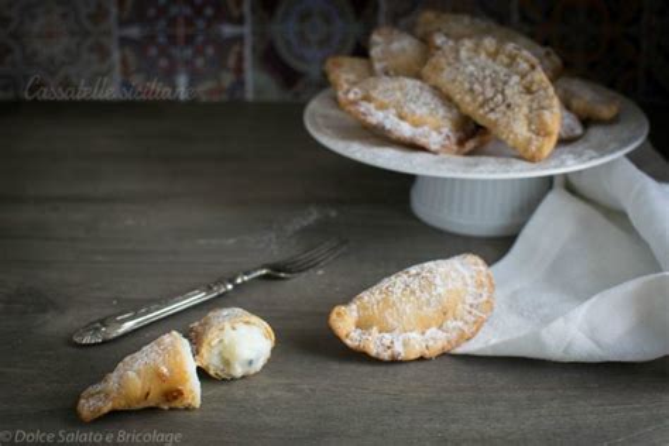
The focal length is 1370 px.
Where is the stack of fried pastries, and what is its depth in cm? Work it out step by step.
Pixel: (466, 89)
Edge pixels: (325, 69), (618, 109)
Span in pixels = sqrt((618 - 325)^2 + (109 - 69)^2) = 296 px
Real span: about 21.6 cm
Distance from the camera = focal length * real span / span in pixels = 1370 * 21.6 / 296 = 100.0 cm
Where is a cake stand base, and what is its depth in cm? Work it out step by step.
Pixel: (477, 203)
Edge pixels: (411, 205), (541, 201)
Span in pixels = sqrt((541 - 411)^2 + (205 - 201)^2) = 130 px
Real span: about 9.6 cm
Distance from the camera = focal length * real span / span in pixels = 1370 * 9.6 / 130 = 101.2 cm
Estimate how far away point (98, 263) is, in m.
0.976
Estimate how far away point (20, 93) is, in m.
1.320
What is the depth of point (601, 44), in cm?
125.9
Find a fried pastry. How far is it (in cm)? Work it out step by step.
Pixel: (418, 311)
Edge pixels: (338, 336), (493, 285)
Span in pixels = sqrt((493 - 338)^2 + (336 - 285)^2) = 163 px
Real span: about 10.3 cm
Distance from the camera = focal length * real span / span in pixels = 1370 * 10.3 / 163 = 86.6 cm
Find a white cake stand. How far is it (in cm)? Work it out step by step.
Pixel: (479, 172)
Edge pixels: (312, 136), (640, 144)
Span in pixels = sqrt((640 - 312)^2 + (144 - 136)^2) = 328 px
Real span: about 24.2 cm
Distance from the camera = focal length * real span / span in pixels = 1370 * 24.2 / 328 = 101.1 cm
